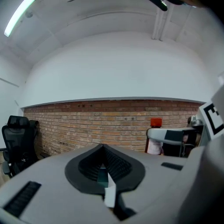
So how far is the bottle at (154, 147) from the point at (50, 113)? Give it in meters. Format: JSON
=> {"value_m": 1.460}
Estimate the true distance between the point at (70, 157) and the point at (63, 92). Give it in meters. Format: JSON
=> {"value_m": 1.043}
More than 0.18 m between the camera and the bottle at (154, 147)? Format: JSON
=> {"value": false}
How far away from the viewer does the point at (140, 119) sit? Give it in meters. Format: JSON
=> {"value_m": 0.800}
Measure the straight-line distance from the point at (146, 71) to the point at (140, 119). Give it in meters. Format: JSON
=> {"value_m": 0.605}
What's the depth to the point at (70, 157)? Give it in meters. Format: JSON
=> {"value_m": 0.058}
What distance is the point at (146, 71) from the camera at? Give it in meters. Format: JSON
=> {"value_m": 0.724}
